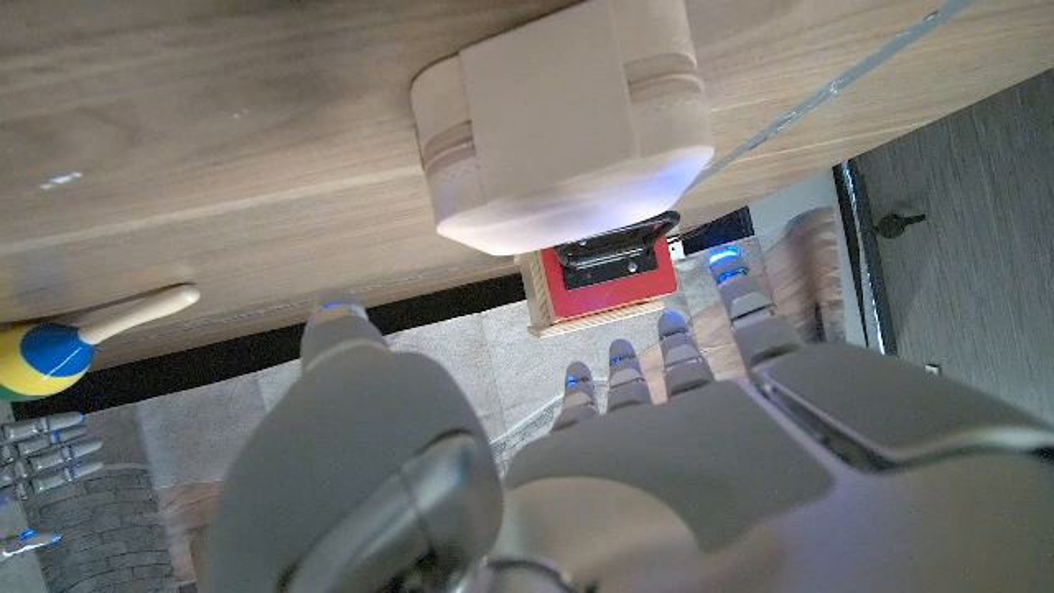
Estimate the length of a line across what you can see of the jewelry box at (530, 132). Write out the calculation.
True size ≈ 8.9 cm
Edges: (421, 159), (703, 92)
Size in the image = √((703 - 421)² + (159 - 92)²) = 290 px
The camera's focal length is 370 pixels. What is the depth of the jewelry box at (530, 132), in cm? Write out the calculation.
Distance = focal length · true size / size in the image = 370 · 8.9 / 290 = 11.4 cm
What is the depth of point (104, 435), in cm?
69.3
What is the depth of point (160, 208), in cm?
17.1
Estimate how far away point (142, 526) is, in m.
0.701
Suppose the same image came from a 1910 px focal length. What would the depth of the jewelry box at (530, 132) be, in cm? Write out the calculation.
Distance = focal length · true size / size in the image = 1910 · 8.9 / 290 = 58.6 cm
